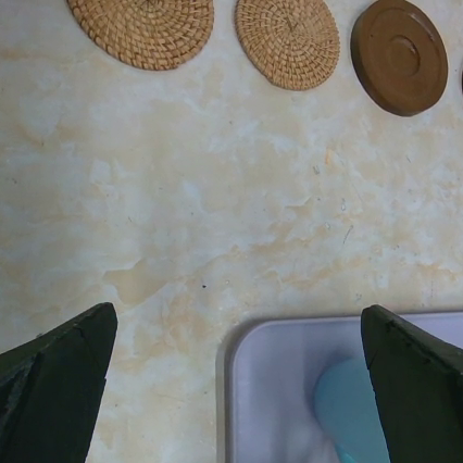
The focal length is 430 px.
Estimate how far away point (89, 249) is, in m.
0.28
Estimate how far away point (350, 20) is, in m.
0.38
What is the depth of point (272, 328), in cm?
32.8
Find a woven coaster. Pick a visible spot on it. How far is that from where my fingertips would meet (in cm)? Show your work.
Where the fingertips would meet: at (238, 316), depth: about 14.9 cm
Woven coaster: at (154, 35), depth: about 30.8 cm
Forward = object depth - fingertip depth = 30.8 - 14.9 = 15.9 cm
Right of the fingertips: about -6.0 cm
Down from the fingertips: about -18.5 cm
Total distance = sqrt(forward^2 + right^2 + down^2) = sqrt(15.9^2 + (-6.0)^2 + (-18.5)^2) = 25.1 cm
